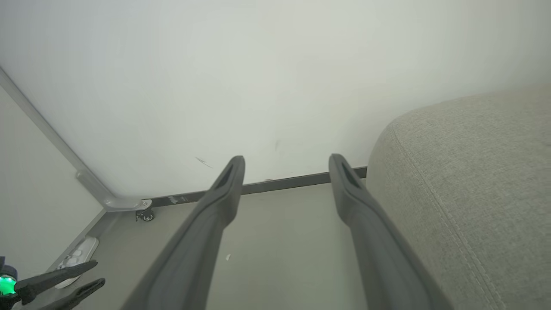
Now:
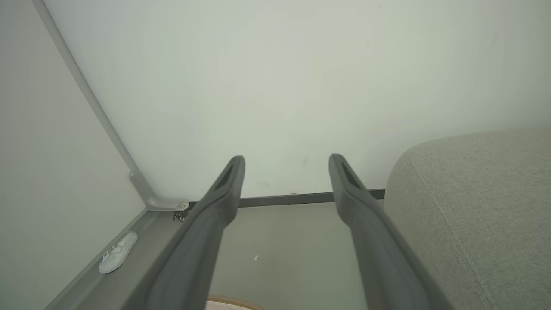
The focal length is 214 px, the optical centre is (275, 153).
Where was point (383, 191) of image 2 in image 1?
[364, 169]
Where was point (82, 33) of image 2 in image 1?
out of view
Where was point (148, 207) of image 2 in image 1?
[106, 209]
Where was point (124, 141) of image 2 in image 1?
[64, 136]
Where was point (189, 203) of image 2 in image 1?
[152, 200]
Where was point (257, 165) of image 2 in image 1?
[223, 151]
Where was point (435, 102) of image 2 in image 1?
[420, 64]
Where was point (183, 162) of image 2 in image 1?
[137, 155]
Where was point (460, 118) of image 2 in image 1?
[447, 81]
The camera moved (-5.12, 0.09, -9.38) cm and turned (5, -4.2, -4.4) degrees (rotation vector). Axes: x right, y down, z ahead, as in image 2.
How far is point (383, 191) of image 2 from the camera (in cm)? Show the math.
In image 1: (364, 169)
Lens distortion: small
Without the rotation = (364, 169) rotated by (-5, 4.2, 4.4) degrees = (382, 197)
Shift in y = 197 - 191 = 6 px, too small to triangulate
Estimated depth ≈ 73.8 cm
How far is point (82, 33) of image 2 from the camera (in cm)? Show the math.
In image 1: out of view, so can't triangulate
Estimated depth ≈ 64.6 cm
